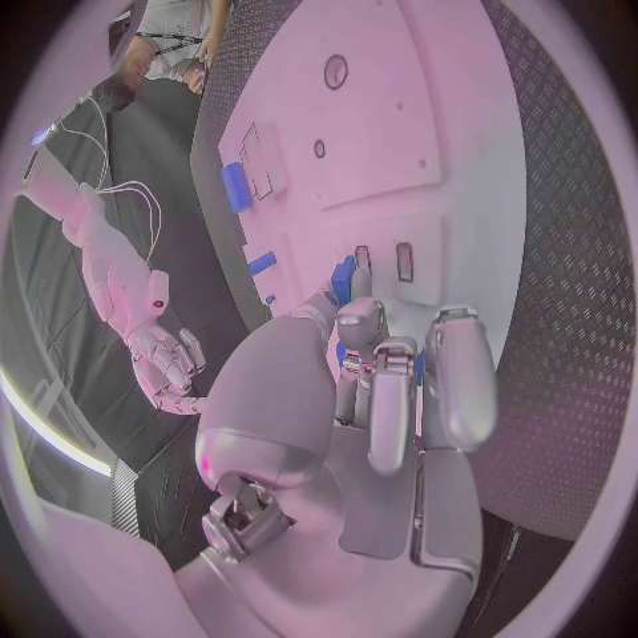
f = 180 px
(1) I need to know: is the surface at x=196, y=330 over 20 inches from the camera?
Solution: yes
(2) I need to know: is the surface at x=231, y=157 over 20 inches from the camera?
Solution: no
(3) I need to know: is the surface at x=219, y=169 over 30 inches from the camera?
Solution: no
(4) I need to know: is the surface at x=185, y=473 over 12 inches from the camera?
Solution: yes
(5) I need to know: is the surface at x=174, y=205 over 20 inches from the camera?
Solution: yes
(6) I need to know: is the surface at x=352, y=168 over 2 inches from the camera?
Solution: yes
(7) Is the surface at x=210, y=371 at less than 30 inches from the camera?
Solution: no
